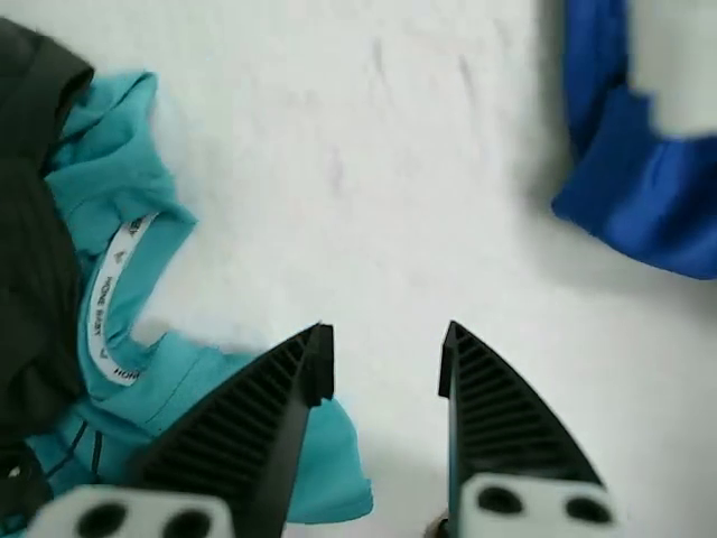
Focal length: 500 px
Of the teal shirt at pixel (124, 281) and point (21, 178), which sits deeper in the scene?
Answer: the teal shirt at pixel (124, 281)
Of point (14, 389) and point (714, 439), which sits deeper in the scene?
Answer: point (714, 439)
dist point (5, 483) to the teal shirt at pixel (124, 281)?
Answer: Roughly 10.6 cm.
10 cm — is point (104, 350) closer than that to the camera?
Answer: No.
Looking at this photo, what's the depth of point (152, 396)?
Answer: It's about 21.9 cm away.
